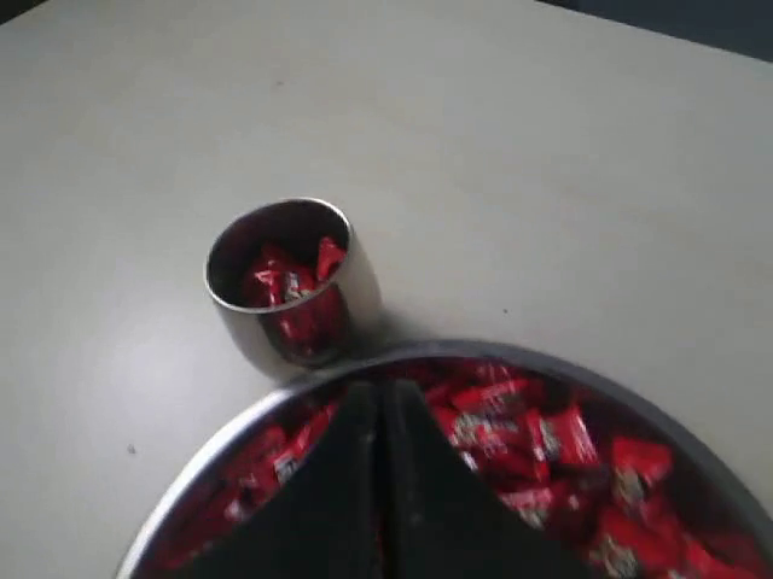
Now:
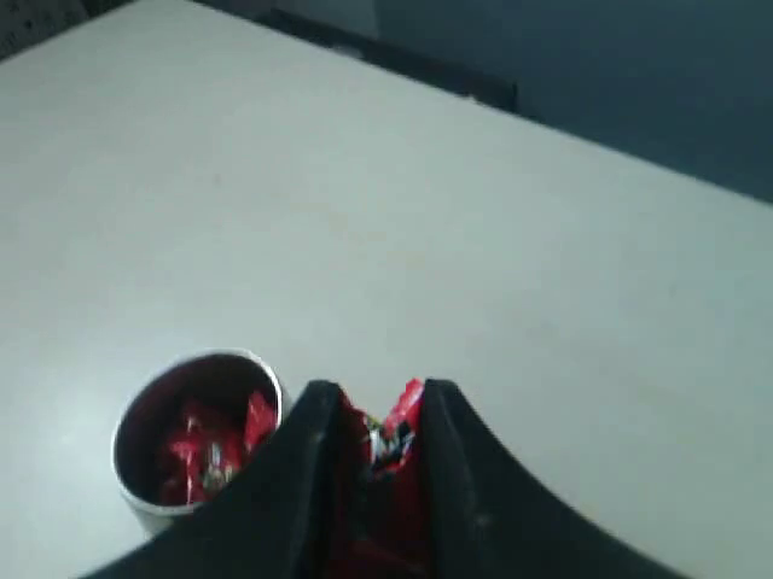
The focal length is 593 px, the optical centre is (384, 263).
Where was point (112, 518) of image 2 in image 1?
[202, 353]
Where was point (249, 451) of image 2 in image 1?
[321, 281]
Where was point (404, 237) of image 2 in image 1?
[458, 120]
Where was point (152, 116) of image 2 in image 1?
[214, 21]
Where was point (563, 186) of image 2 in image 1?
[620, 67]
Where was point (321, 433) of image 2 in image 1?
on the gripper
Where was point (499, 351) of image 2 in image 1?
[550, 217]
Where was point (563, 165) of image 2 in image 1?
[620, 48]
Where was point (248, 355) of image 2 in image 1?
[319, 198]
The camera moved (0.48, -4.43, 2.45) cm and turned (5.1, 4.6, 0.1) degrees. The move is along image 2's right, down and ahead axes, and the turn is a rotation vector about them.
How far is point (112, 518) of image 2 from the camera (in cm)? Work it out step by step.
In image 1: (202, 353)
Lens distortion: small
Without the rotation = (202, 353) rotated by (-5.1, -4.6, -0.1) degrees = (145, 412)
Disparity in y = 412 - 518 = -106 px
Pixels from centre = 412 - 263 = 149 px
Depth = (focal length * move down - pixels from centre * move ahead) / disparity = (593 * (-4.43) - 149 * 2.45) / (-106) = (-2626.99 - 365.05) / (-106) = -2992.04 / (-106) = 28.2 cm
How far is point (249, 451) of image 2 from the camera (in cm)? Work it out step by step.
In image 1: (321, 281)
Lens distortion: small
Without the rotation = (321, 281) rotated by (-5.1, -4.6, -0.1) degrees = (272, 335)
Disparity in y = 335 - 451 = -116 px
Pixels from centre = 335 - 263 = 72 px
Depth = (focal length * move down - pixels from centre * move ahead) / disparity = (593 * (-4.43) - 72 * 2.45) / (-116) = (-2626.99 - 176.4) / (-116) = -2803.39 / (-116) = 24.2 cm
